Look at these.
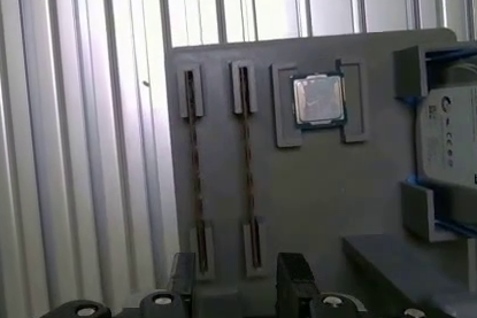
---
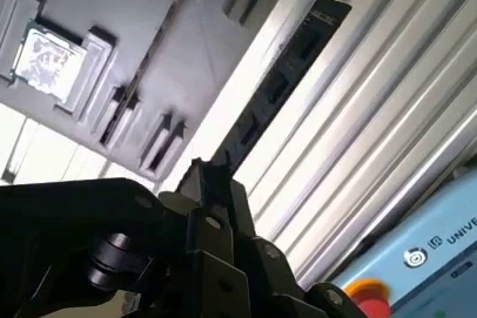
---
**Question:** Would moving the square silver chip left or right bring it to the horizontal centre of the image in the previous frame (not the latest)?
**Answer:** left

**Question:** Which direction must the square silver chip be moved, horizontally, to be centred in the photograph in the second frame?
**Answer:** right

